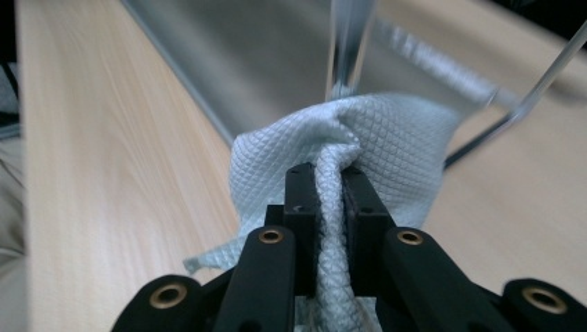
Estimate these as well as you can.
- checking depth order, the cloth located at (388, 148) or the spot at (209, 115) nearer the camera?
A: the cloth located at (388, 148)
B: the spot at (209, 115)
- A
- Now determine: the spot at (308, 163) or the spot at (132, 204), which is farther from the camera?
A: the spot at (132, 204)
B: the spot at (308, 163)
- A
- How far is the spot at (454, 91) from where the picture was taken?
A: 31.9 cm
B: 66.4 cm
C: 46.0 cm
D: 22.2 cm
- A
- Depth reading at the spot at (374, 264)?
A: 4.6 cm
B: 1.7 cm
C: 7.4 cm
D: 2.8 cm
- C
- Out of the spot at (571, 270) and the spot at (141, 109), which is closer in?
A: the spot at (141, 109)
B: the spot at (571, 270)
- B
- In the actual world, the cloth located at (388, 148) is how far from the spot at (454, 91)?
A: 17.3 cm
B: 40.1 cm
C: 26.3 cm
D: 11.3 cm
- C
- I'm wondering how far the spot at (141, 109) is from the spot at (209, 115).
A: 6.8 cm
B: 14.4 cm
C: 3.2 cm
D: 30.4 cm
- A
